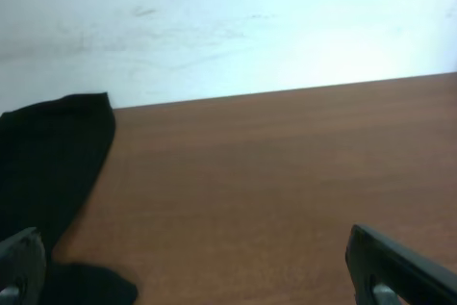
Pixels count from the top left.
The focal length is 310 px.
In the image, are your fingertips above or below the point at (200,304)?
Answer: Above
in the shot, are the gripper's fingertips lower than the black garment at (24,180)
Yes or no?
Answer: Yes
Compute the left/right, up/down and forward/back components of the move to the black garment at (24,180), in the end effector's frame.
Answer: Left by 0.239m, down by 0.175m and forward by 0.283m
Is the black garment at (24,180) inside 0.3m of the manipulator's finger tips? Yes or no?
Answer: No
